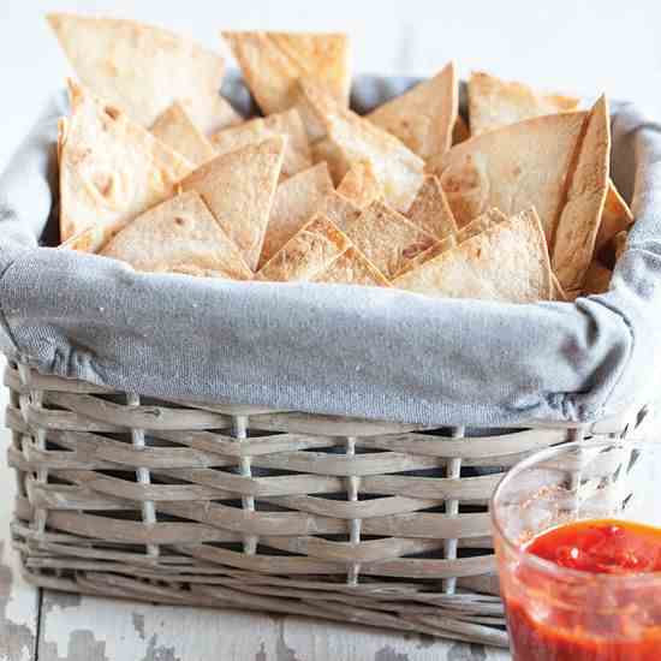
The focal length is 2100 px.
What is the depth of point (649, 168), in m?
0.835
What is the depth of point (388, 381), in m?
0.715
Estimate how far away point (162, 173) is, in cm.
87.2
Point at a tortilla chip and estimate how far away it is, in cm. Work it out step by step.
Position in the image: (583, 202)
Opposite edges: (566, 289), (605, 99)
Size in pixels = √((605 - 566)² + (289 - 99)²) = 194 px
Real size ≈ 7.5 cm
Depth = focal length × real size / size in pixels = 2100 × 7.5 / 194 = 81.2 cm
